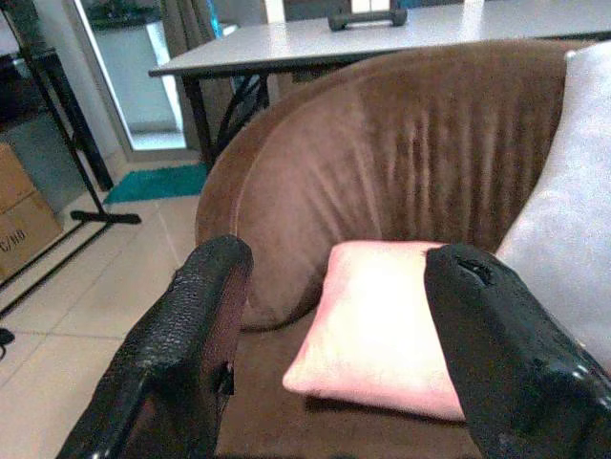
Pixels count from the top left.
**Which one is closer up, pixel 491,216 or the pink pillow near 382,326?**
The pink pillow near 382,326 is closest.

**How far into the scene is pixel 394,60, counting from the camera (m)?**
I'd say 0.679 m.

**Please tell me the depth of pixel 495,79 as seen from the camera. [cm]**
It's roughly 61.8 cm from the lens.

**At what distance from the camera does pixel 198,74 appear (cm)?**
It's roughly 88.1 cm from the lens.

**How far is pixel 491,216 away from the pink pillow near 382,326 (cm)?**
That's roughly 31.3 cm.

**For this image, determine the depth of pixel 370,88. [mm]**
The depth is 664 mm.

